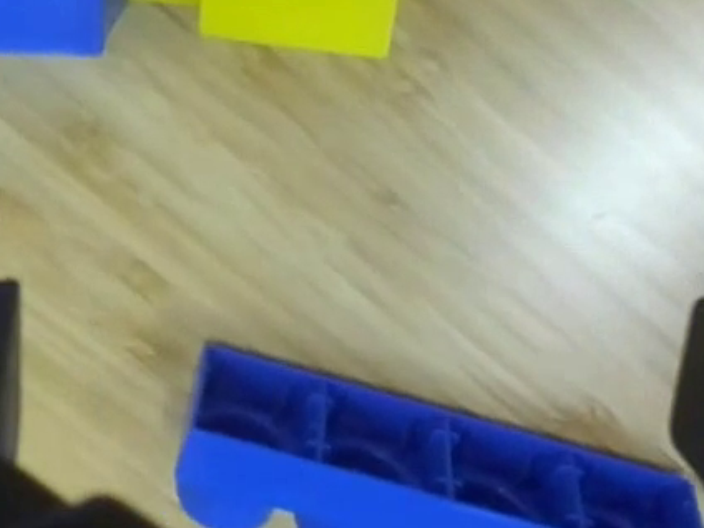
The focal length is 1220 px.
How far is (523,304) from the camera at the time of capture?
1.028ft

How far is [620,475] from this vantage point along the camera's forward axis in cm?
33.3

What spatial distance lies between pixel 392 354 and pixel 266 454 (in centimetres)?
4.6

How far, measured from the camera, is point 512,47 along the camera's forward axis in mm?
279

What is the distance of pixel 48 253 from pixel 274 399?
0.07 metres

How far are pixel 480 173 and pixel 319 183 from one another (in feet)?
0.12

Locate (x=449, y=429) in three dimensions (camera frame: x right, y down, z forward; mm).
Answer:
(23, 41, 320)

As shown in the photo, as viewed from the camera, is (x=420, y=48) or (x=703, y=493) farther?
(x=703, y=493)

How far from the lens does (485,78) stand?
0.28 m

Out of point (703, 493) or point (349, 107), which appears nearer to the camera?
point (349, 107)

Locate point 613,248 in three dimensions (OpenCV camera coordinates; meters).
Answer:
(0.061, -0.004, 0.305)

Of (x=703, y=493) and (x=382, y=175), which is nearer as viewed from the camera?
(x=382, y=175)

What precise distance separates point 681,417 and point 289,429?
153 millimetres

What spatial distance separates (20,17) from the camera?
9.43 inches

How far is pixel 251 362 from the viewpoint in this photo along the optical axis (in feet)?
1.04

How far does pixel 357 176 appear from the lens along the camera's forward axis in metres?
0.29

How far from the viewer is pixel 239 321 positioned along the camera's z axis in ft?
1.04

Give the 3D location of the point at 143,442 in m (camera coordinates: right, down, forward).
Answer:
(-0.058, 0.050, 0.336)

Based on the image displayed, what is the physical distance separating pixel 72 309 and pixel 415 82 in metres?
0.11

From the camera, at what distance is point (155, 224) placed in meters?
0.30
